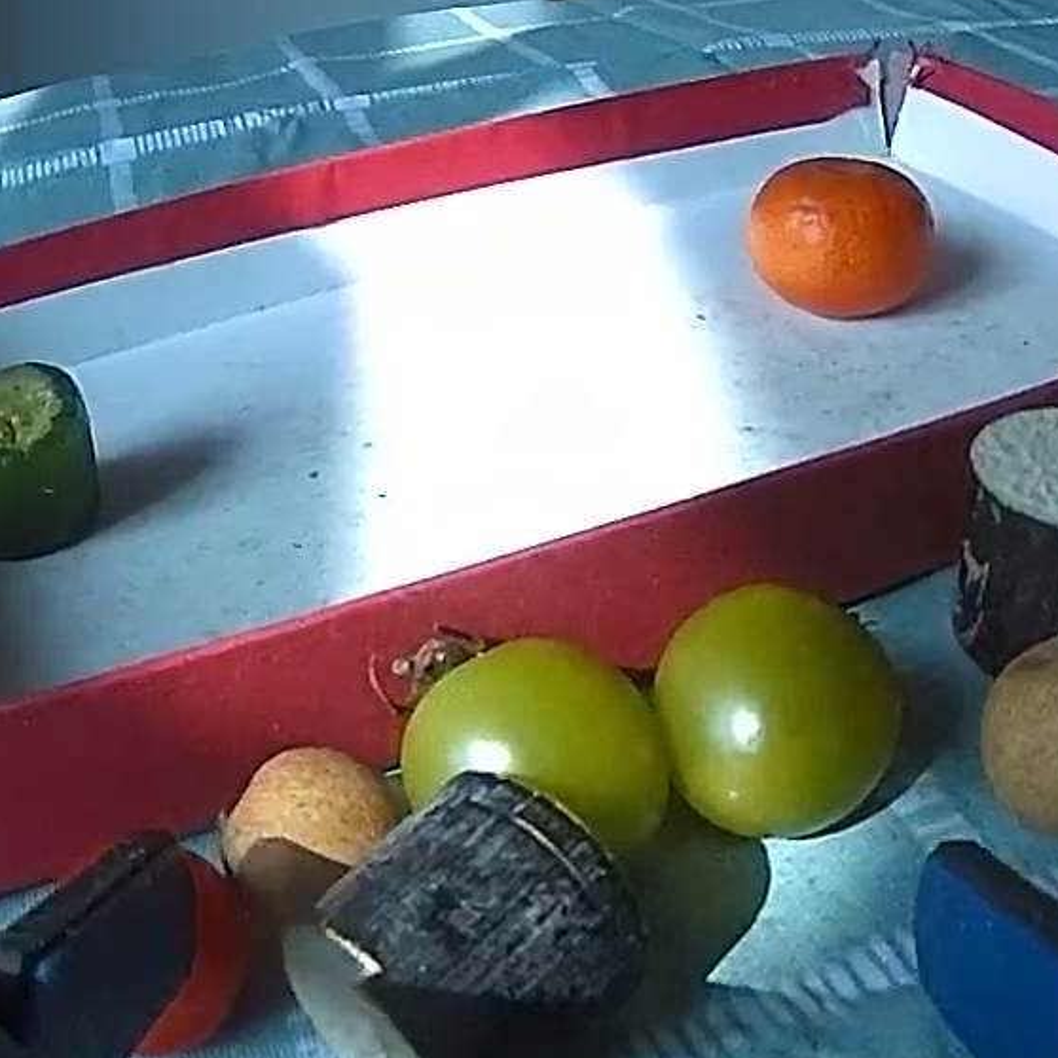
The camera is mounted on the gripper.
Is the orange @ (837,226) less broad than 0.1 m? yes
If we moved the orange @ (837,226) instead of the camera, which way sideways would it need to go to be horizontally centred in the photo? left
